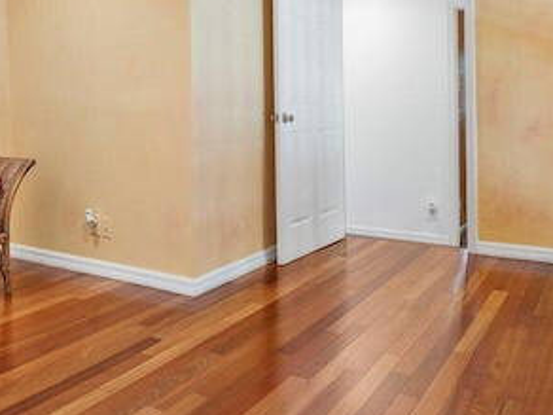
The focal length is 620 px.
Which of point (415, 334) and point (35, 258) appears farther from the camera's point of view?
point (35, 258)

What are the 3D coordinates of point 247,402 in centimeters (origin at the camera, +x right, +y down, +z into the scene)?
(-11, 68, 230)

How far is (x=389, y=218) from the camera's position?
207 inches

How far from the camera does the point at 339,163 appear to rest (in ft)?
15.7

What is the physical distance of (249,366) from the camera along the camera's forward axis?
2607 mm

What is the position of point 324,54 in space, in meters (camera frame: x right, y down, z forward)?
(0.35, -1.12, 4.47)

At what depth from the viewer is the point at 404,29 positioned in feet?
16.4

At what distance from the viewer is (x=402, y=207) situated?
5.19m

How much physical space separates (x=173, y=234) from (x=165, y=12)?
1.29 m

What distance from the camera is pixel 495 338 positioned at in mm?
2955

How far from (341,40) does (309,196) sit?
126cm

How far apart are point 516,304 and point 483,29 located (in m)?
1.91

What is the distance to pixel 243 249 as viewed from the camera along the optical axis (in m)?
4.05

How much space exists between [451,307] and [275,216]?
54.8 inches

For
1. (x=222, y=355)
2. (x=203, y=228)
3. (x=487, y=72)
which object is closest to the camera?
(x=222, y=355)

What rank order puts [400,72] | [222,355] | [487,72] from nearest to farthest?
[222,355], [487,72], [400,72]

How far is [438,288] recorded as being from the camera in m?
3.72

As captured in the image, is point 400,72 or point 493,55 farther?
point 400,72

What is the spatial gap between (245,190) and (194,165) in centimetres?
60

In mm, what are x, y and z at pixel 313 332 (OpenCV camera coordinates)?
(164, 566, 2998)

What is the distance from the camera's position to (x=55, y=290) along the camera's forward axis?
3.63 m

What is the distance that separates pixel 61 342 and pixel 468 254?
2.87 metres

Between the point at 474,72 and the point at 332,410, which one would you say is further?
the point at 474,72
